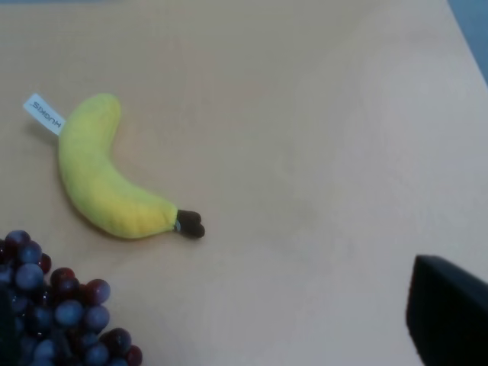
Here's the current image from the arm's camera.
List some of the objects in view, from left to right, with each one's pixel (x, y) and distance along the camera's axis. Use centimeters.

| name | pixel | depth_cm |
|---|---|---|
| dark purple grape bunch | [59, 322] | 32.0 |
| yellow plush banana | [115, 205] | 37.9 |

